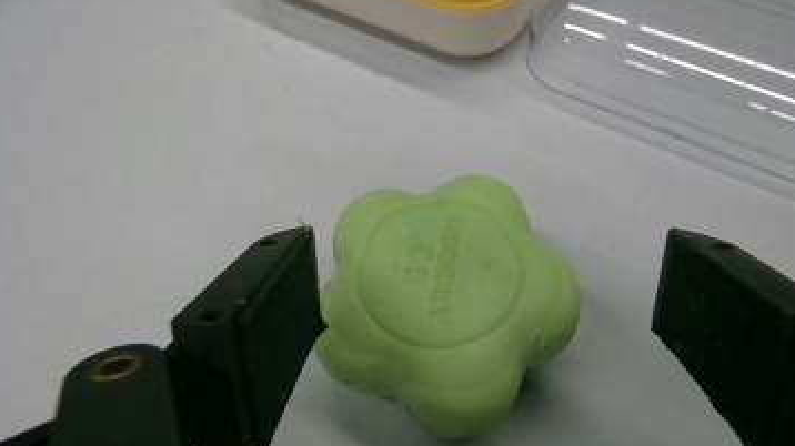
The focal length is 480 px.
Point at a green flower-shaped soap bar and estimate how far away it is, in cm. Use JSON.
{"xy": [451, 296], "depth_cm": 10.7}
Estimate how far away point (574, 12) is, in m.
0.207
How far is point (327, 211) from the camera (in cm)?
16.2
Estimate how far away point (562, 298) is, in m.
0.112
